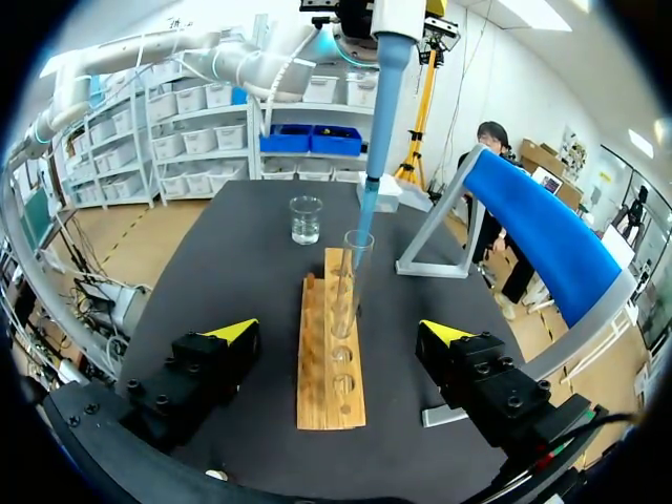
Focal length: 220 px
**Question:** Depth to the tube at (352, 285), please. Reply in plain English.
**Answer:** Its depth is about 168 mm.

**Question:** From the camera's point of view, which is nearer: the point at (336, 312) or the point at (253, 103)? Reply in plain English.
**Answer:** Should be the point at (336, 312).

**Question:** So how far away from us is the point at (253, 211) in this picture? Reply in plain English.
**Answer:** The camera is 541 mm from the point at (253, 211).

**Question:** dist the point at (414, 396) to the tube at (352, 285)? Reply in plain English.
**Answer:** It comes to 205 mm.

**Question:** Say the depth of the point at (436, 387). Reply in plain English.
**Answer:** Somewhere near 242 mm.

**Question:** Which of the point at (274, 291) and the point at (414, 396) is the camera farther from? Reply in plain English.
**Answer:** The point at (274, 291) sits farther back.

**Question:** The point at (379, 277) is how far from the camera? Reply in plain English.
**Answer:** Estimated at 406 mm.

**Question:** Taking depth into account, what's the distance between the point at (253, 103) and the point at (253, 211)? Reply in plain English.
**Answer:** About 1435 mm.

